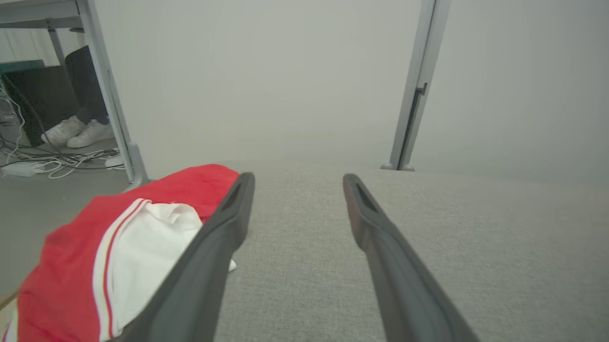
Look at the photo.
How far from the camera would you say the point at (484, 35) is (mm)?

584 millimeters.

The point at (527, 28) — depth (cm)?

56.0 centimeters.

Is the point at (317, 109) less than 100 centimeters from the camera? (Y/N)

Y.

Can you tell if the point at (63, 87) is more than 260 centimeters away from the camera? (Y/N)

N.

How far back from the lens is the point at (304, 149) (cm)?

80.3 centimeters.

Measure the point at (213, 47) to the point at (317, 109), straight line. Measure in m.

0.365 meters.

